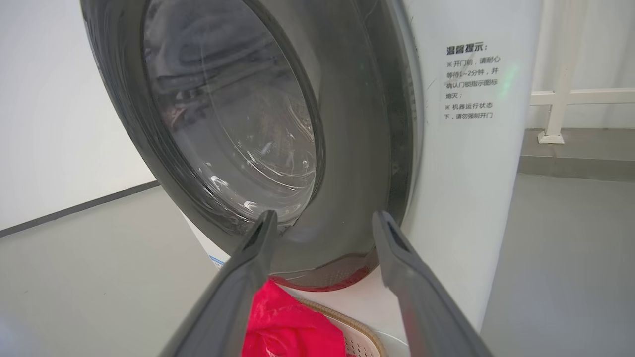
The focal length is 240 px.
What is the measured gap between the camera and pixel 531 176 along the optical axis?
0.787 metres

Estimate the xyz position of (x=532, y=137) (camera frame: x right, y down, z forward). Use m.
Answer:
(0.779, -0.218, 0.850)

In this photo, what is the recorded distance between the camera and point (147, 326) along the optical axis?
2.243 feet

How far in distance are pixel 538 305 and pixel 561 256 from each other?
0.532ft

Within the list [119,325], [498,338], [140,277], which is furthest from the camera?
[140,277]

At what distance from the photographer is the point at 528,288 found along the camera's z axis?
491 millimetres

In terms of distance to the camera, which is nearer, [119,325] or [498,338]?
[498,338]

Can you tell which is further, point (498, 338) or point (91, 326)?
point (91, 326)

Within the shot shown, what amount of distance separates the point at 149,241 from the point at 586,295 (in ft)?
4.751

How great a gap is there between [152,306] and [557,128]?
1.492 meters

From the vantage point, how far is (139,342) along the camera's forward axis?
0.640 meters

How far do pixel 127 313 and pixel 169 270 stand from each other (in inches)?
6.95

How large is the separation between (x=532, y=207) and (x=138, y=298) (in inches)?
49.28

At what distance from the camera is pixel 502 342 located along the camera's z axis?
0.424 metres

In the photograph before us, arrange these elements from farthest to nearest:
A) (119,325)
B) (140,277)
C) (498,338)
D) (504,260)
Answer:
(140,277), (119,325), (504,260), (498,338)

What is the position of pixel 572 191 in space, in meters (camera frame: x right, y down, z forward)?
(0.749, -0.017, 0.678)

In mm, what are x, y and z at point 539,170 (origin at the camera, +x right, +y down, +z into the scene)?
(760, -93, 801)

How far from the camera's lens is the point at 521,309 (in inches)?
18.18

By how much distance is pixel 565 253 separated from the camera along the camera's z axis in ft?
1.749

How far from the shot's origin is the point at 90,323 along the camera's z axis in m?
0.748

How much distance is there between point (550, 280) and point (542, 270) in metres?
0.026

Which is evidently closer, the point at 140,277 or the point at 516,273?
the point at 516,273

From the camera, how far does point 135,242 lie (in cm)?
107.3
